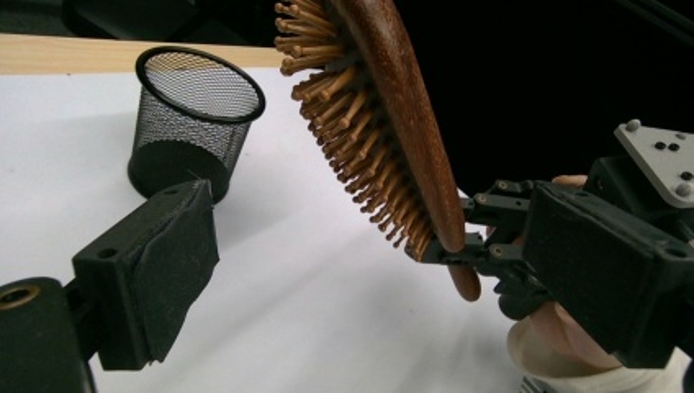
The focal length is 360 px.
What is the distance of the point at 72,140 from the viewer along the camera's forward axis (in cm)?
28.7

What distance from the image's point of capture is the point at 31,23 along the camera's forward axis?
51.39 inches

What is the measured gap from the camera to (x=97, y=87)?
341 mm

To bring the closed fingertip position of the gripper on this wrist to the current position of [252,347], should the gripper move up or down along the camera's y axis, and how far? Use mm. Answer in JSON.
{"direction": "down", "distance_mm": 102}

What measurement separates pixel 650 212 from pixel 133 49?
0.537 metres

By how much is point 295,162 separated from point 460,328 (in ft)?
0.813

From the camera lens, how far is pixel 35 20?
132.9 cm

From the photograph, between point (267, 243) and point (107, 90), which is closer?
point (267, 243)

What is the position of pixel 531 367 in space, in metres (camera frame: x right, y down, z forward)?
(0.147, 0.136, 0.281)

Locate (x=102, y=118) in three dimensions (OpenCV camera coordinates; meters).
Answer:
(-0.220, -0.070, 0.317)

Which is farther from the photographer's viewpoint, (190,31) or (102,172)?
(190,31)

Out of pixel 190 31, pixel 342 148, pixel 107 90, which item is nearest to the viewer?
pixel 342 148

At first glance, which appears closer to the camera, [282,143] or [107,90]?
[107,90]

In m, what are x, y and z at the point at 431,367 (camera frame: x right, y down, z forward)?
(0.072, 0.146, 0.302)

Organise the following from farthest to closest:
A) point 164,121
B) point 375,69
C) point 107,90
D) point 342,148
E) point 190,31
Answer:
1. point 190,31
2. point 107,90
3. point 164,121
4. point 342,148
5. point 375,69

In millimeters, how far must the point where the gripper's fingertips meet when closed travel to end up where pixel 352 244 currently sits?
254

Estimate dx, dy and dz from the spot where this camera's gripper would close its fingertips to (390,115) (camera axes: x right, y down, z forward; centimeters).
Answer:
(0.3, -2.6, -0.4)

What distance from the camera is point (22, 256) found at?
21.4cm

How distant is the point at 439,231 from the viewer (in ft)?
0.485

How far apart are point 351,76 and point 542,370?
11.16 inches

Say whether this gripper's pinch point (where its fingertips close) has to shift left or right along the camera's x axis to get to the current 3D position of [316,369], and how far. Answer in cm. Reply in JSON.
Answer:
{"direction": "left", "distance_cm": 3.1}

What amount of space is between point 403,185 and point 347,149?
0.093 feet

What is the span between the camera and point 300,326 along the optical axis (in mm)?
271

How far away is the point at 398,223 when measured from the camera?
14.0 centimetres

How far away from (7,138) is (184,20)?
860 mm

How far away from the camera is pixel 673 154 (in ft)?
0.567
